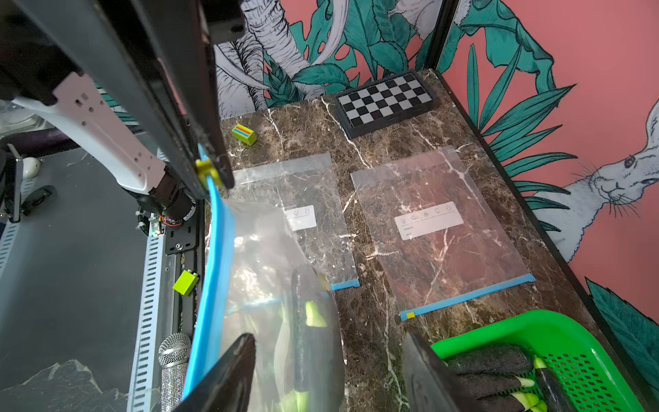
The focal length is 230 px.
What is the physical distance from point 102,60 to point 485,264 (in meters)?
0.569

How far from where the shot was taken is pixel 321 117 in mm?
654

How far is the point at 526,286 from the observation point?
44.0 centimetres

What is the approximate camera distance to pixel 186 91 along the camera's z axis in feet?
0.304

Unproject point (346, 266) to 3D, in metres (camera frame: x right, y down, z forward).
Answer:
(0.041, 0.105, 0.480)

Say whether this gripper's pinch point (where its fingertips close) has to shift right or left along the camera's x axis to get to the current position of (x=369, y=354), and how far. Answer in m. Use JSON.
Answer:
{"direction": "right", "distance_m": 0.077}

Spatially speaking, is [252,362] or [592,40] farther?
[592,40]

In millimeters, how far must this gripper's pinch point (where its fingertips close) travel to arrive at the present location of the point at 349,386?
382

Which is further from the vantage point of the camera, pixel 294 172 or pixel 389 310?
pixel 294 172

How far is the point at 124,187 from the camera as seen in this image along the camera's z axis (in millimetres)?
407

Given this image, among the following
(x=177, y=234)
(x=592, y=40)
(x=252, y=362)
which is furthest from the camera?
(x=177, y=234)

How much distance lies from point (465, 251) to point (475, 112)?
0.365 meters

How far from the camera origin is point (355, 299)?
0.452 meters

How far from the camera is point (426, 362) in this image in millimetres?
75

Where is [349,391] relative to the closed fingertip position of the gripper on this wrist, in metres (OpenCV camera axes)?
(0.039, 0.236, 0.299)

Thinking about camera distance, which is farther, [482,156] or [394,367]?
[482,156]

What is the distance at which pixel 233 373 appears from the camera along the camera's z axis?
74 millimetres

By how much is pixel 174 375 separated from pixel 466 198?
657 mm

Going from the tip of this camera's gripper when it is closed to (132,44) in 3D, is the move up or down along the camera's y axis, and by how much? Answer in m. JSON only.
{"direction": "up", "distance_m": 0.106}

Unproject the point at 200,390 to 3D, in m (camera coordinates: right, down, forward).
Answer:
(-0.035, 0.047, 0.065)

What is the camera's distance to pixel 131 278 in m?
0.500

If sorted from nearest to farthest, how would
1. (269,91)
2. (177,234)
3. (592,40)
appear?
(592,40), (177,234), (269,91)

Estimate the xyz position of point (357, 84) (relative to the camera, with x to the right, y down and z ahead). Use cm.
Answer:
(9.9, -38.1, 74.2)

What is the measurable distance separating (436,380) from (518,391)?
46.1 cm

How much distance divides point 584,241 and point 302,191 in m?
0.567

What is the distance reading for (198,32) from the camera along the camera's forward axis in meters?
0.088

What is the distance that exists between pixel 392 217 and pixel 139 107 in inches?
19.08
